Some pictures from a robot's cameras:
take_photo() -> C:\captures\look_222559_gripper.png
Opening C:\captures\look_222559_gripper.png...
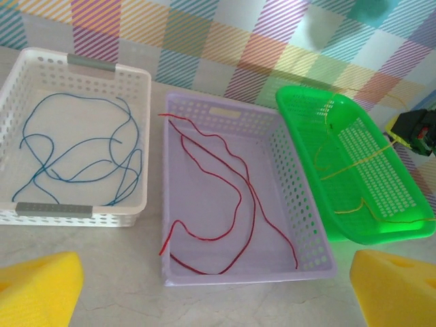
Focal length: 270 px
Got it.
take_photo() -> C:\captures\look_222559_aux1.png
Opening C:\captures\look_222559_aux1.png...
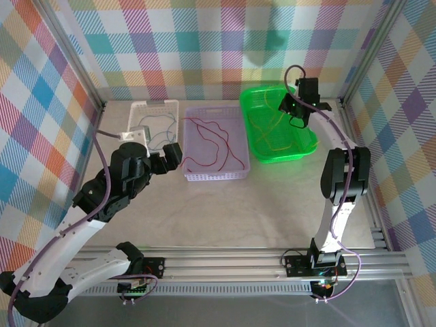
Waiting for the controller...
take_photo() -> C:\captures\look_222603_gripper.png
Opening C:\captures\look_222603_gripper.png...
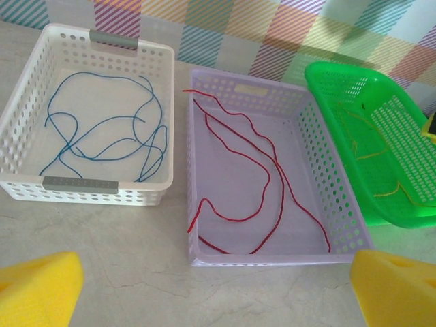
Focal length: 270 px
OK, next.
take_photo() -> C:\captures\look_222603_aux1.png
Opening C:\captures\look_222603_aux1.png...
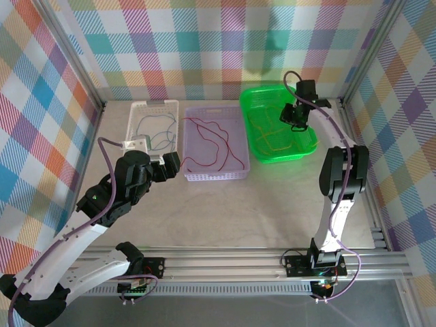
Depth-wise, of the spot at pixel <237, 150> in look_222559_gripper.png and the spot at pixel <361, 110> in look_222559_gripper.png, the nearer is the spot at pixel <237, 150> in look_222559_gripper.png.
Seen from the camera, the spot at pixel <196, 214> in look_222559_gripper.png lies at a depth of forty-six centimetres.
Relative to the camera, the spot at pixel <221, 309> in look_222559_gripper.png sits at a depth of thirty-eight centimetres.
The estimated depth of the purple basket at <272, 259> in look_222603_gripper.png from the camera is thirty-two centimetres.
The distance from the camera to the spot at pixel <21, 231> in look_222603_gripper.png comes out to thirty-three centimetres.
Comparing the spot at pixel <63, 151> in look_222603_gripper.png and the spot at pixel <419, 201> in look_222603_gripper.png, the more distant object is the spot at pixel <419, 201> in look_222603_gripper.png.
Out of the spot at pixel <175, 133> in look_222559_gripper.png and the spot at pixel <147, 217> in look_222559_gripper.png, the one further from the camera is the spot at pixel <175, 133> in look_222559_gripper.png.
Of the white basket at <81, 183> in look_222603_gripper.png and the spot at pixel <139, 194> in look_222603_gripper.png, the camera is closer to the white basket at <81, 183> in look_222603_gripper.png.
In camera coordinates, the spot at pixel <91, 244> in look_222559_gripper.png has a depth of thirty-eight centimetres.
